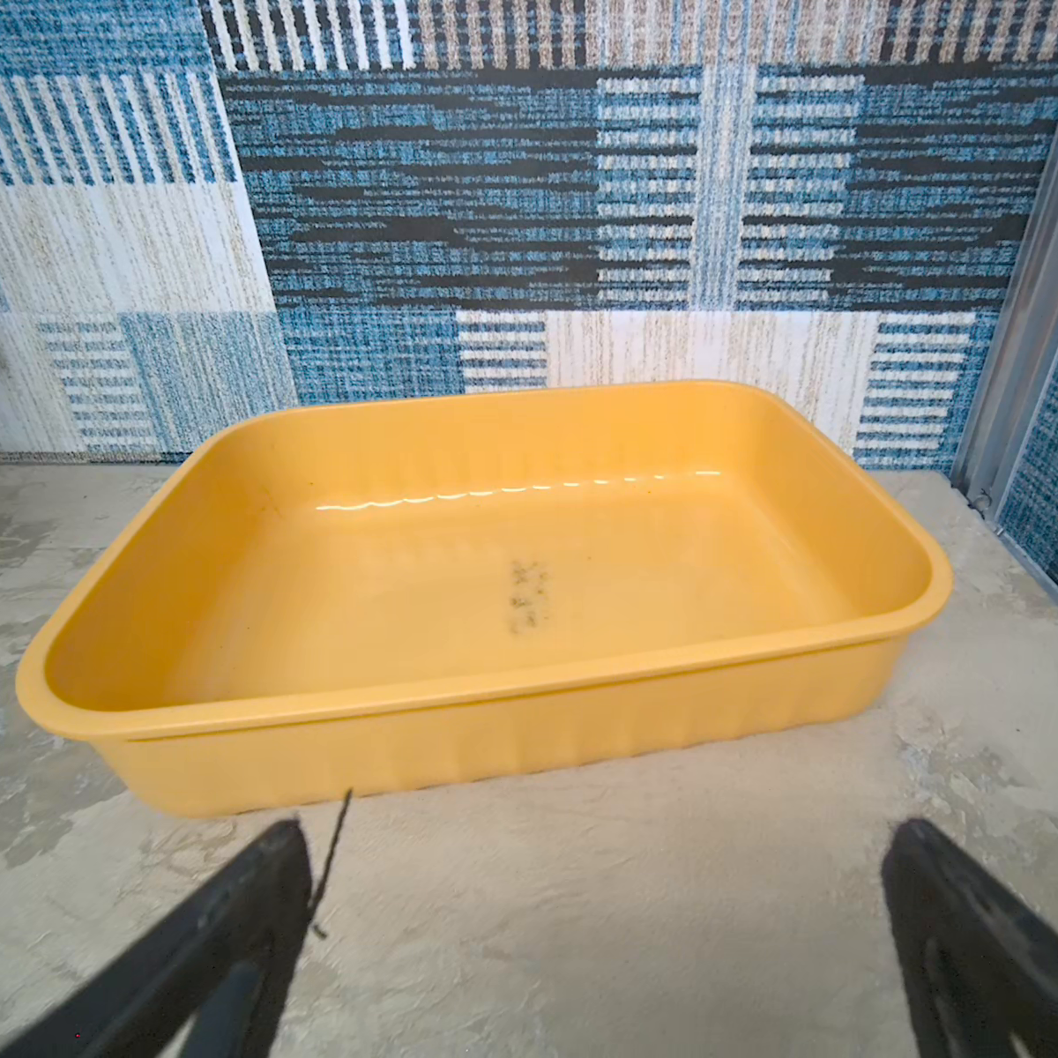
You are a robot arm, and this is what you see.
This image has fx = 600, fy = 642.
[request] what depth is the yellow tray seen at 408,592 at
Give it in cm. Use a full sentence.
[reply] From the viewpoint of this photo, the yellow tray seen at 408,592 is 34.6 cm away.
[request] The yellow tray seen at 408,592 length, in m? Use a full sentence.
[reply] The physical length of the yellow tray seen at 408,592 comes to roughly 0.353 m.
